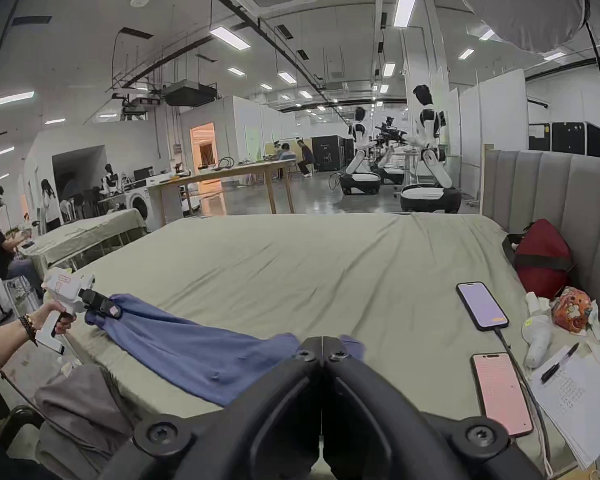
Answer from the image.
Which is nearest the camera out of point <430, 330> and point <227, 228>?
Point <430, 330>
How far off is point <228, 251> from point <241, 384>? Roughly is fine.
Roughly 62 centimetres
how far away is point <194, 251> from the camera in this shot
Roughly is fine.
Roughly 93 centimetres
What's the distance from my viewpoint to point <217, 136>? Roughly is fine.
Roughly 698 centimetres
Compute the depth difference, point <228, 251> minus point <241, 384>. Roughly is fine.
Roughly 57 centimetres
What's the camera's distance to point <172, 91>? Roughly is fine.
Roughly 517 centimetres
